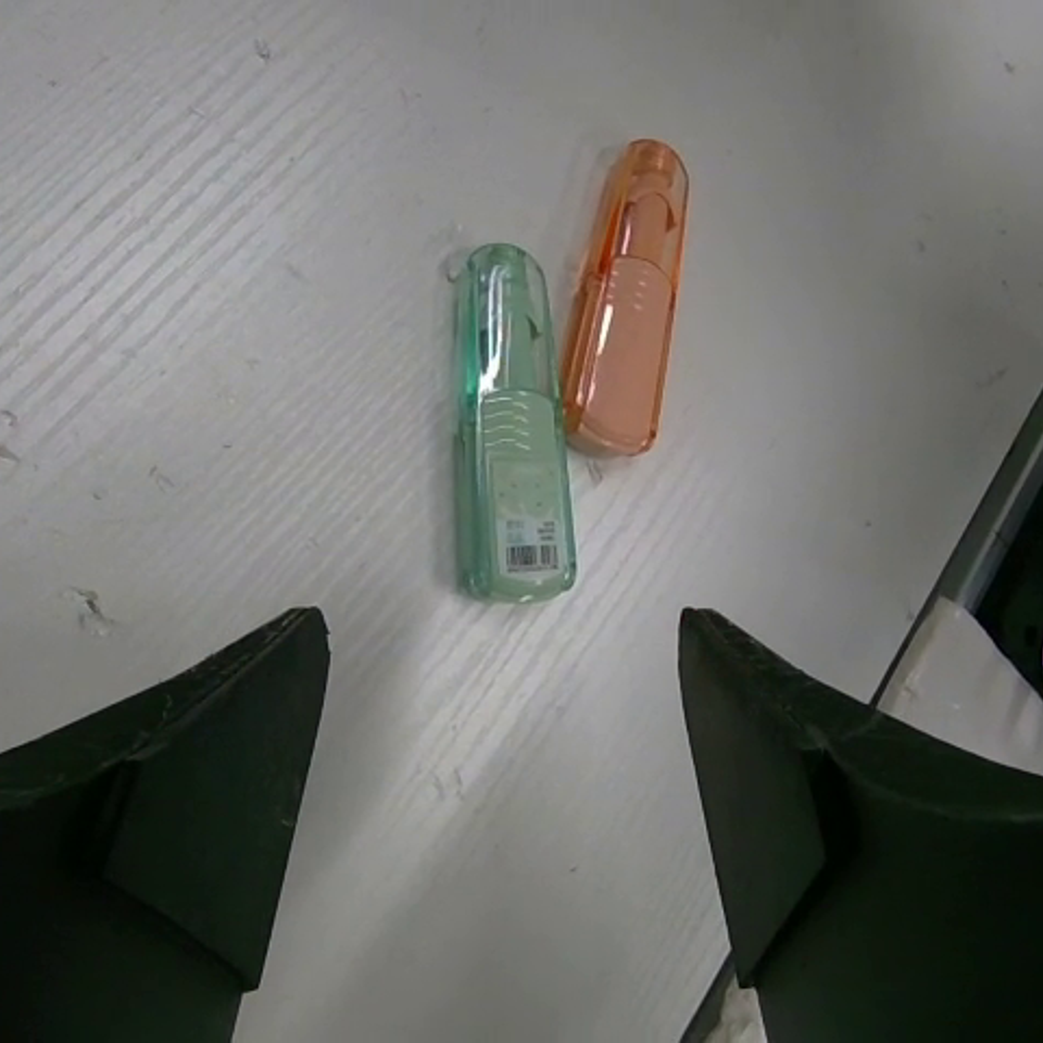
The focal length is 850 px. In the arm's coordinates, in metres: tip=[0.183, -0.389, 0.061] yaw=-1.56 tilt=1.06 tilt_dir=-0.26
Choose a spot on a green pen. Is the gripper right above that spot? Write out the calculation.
Green pen: at (511, 455)
Spot straight below the gripper: (408, 626)
Offset right in the image ~ 0.020 m
Offset up in the image ~ 0.039 m
Image right, in the arm's axes = (cos(yaw), sin(yaw)) = (cos(-1.56), sin(-1.56)) = (0.011, -1.000)
Image up, in the arm's axes = (-sin(yaw), cos(yaw)) = (1.000, 0.011)
Move = offset right * image right + offset up * image up = 0.020 * (0.011, -1.000) + 0.039 * (1.000, 0.011) = (0.039, -0.020) m
Goal = tip + move = (0.183, -0.389) + (0.039, -0.020) = (0.222, -0.409) m
Length of the move = sqrt(0.039**2 + (-0.020)**2) = 0.044 m
Lined up (within 0.02 m)? 0.044 >= 0.02, so no
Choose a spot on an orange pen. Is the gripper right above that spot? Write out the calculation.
Orange pen: at (622, 320)
Spot straight below the gripper: (408, 626)
Offset right in the image ~ 0.050 m
Offset up in the image ~ 0.075 m
Image right, in the arm's axes = (cos(yaw), sin(yaw)) = (cos(-1.56), sin(-1.56)) = (0.011, -1.000)
Image up, in the arm's axes = (-sin(yaw), cos(yaw)) = (1.000, 0.011)
Move = offset right * image right + offset up * image up = 0.050 * (0.011, -1.000) + 0.075 * (1.000, 0.011) = (0.076, -0.049) m
Goal = tip + move = (0.183, -0.389) + (0.076, -0.049) = (0.259, -0.438) m
Length of the move = sqrt(0.076**2 + (-0.049)**2) = 0.090 m
Lined up (within 0.02 m)? 0.090 >= 0.02, so no
